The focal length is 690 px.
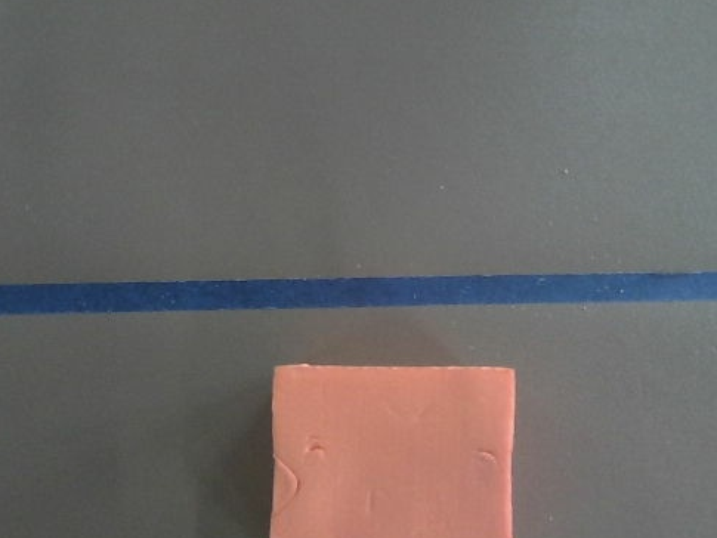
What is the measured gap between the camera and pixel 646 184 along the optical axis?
23.1 centimetres

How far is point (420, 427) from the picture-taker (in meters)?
0.173

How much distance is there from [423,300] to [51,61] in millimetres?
151

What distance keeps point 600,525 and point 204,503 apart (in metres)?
0.124

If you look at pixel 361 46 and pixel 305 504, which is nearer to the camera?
pixel 305 504

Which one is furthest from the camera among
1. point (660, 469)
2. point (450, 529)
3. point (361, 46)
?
point (361, 46)

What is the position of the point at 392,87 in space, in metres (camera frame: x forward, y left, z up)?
(0.235, -0.012, 0.062)

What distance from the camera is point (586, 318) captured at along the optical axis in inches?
8.82

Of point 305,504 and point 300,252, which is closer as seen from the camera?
point 305,504

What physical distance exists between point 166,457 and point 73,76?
0.132m

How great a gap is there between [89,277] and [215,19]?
9.8cm

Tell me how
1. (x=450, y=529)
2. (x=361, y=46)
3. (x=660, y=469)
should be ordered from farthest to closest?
(x=361, y=46) → (x=660, y=469) → (x=450, y=529)

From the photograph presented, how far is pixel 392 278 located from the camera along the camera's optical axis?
22.5 cm

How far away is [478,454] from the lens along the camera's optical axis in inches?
6.76

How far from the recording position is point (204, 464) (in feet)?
0.707

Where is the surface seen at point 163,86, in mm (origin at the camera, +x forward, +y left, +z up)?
(235, 66, 62)

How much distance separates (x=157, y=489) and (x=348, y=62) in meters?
0.154

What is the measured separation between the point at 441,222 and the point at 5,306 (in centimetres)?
14.5

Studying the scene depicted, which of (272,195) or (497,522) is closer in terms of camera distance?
(497,522)

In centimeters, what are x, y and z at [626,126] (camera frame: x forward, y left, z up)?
(23.4, -9.1, 4.9)

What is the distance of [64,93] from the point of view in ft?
0.771

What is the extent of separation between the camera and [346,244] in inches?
8.93

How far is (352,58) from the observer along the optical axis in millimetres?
237
